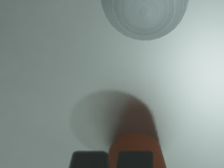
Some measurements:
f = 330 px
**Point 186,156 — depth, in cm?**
38.6 centimeters

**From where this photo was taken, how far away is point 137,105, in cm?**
35.2 centimeters

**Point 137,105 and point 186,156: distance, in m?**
0.095 meters

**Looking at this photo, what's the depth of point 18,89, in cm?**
35.4 centimeters

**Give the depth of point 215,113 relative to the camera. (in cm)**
34.7 centimeters

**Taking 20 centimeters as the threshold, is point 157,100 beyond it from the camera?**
Yes

